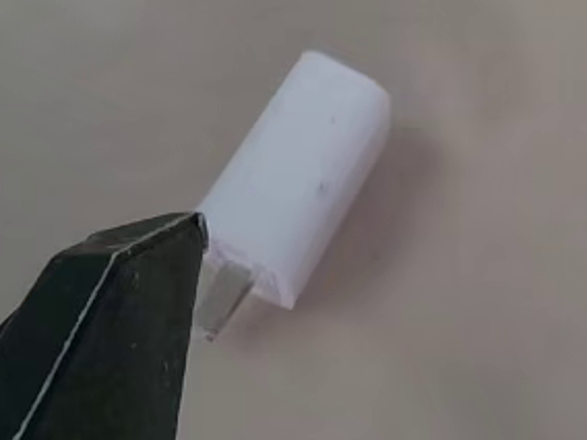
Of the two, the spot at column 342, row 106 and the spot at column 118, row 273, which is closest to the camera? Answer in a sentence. The spot at column 118, row 273 is the nearer one.
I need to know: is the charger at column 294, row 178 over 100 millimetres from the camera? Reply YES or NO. YES.
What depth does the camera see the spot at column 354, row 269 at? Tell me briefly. Looks like 190 millimetres.
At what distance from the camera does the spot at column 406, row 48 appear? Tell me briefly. Roughly 211 millimetres.
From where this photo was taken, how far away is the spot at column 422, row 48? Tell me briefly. Close to 211 millimetres.
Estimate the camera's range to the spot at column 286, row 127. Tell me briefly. 176 millimetres.
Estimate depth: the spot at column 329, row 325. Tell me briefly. 185 millimetres or so.
